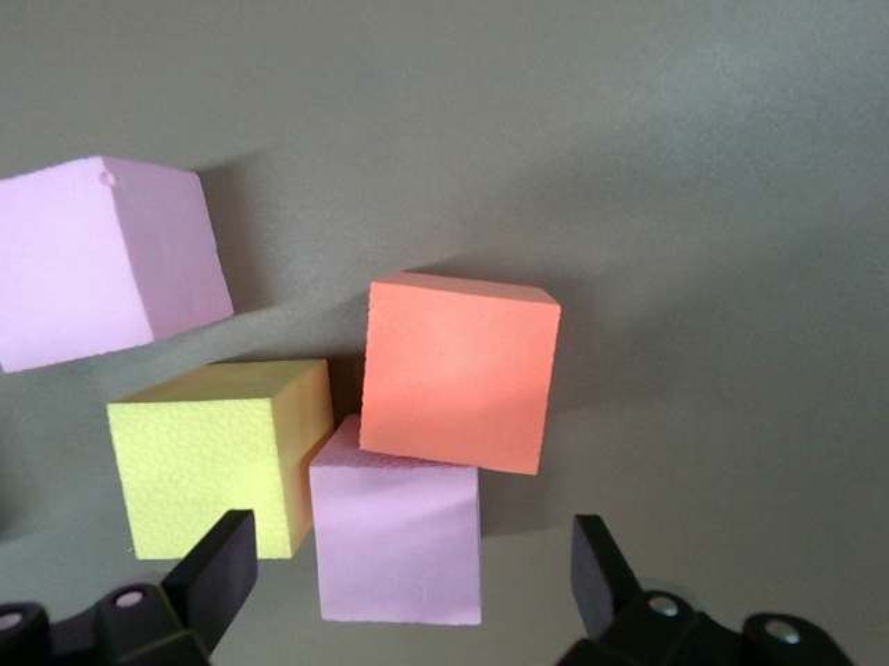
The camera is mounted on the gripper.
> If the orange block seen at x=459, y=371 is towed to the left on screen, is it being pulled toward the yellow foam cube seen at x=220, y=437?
Yes.
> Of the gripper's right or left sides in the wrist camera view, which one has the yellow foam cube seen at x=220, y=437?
Left.
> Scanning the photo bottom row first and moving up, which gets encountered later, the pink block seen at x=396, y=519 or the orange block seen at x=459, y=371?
The orange block.
